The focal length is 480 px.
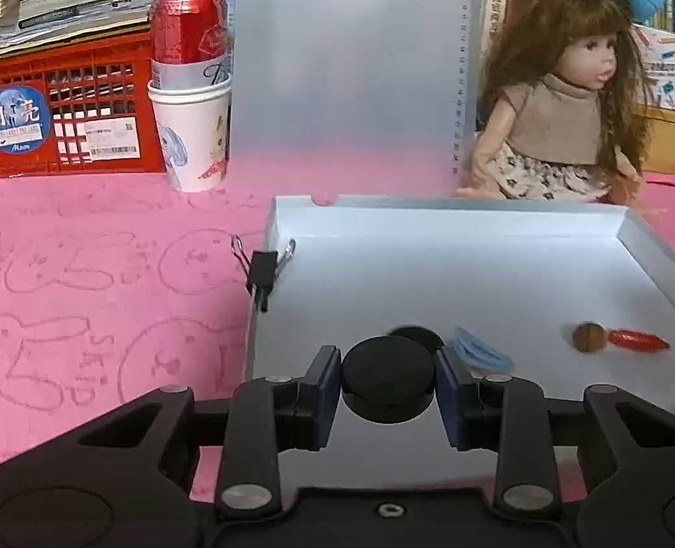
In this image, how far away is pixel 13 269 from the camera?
314 mm

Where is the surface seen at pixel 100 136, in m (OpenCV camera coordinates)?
(-0.247, -0.135, 0.436)

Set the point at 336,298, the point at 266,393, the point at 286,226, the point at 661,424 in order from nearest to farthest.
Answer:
1. the point at 661,424
2. the point at 266,393
3. the point at 336,298
4. the point at 286,226

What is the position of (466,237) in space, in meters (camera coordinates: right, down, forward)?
(0.098, -0.028, 0.359)

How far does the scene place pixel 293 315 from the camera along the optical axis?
287mm

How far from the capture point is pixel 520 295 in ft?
1.01

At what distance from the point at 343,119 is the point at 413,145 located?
0.07 meters

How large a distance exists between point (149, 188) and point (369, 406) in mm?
375

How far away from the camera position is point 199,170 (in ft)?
1.35

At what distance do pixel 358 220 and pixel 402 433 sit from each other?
6.95 inches

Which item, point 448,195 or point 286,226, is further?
point 448,195

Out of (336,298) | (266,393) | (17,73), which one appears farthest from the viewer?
(17,73)

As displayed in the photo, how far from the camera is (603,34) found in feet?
1.10

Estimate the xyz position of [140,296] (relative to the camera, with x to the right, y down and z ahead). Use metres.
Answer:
(-0.131, 0.016, 0.300)

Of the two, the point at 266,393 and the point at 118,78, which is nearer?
the point at 266,393

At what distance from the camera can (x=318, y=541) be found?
0.06m

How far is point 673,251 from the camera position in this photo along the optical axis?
30.2 cm

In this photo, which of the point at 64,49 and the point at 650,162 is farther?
the point at 650,162

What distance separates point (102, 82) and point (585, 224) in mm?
468

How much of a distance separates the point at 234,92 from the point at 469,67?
0.700ft

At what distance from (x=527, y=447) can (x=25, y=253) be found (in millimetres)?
388

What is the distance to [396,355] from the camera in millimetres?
136

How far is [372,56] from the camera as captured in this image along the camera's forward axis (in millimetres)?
395
